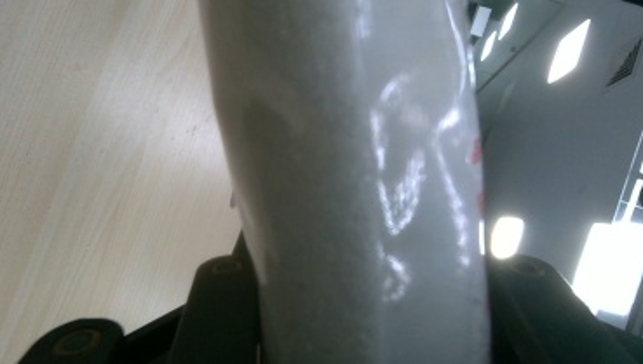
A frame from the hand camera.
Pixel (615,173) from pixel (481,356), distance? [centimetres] 317.3 centimetres
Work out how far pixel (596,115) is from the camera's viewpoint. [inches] 108.0 inches
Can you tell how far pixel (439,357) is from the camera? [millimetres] 63 millimetres
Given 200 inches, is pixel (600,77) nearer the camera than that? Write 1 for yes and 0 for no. 1
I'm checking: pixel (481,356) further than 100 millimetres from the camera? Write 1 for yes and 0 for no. 0
